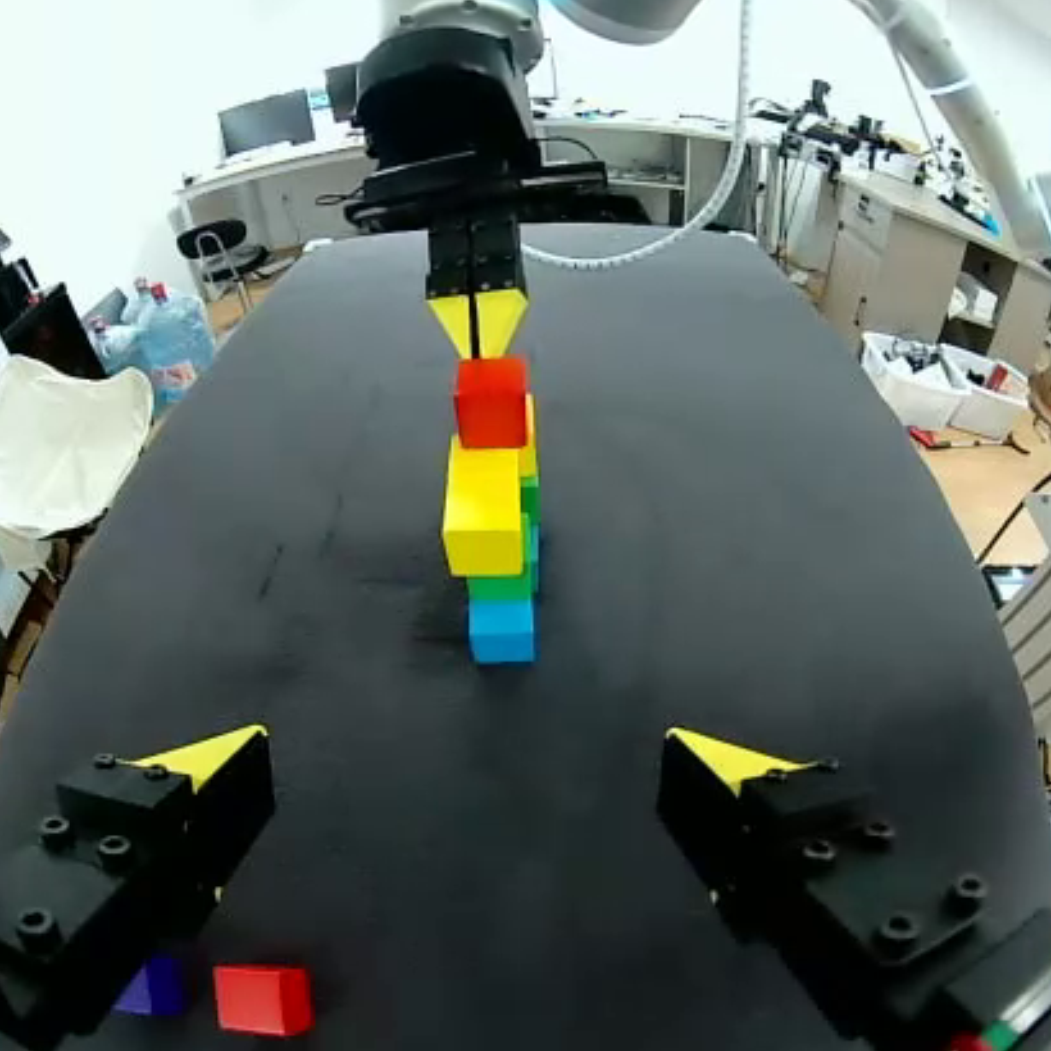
Ignoring horizontal offset, is the blue cube at <498, 624> down or up from the red cube at <493, 385> in the frame?
down
Is the red cube at <493, 385> too wide to fit in the gripper, which opens to 70 mm? Write 1 for yes and 0 for no.
0
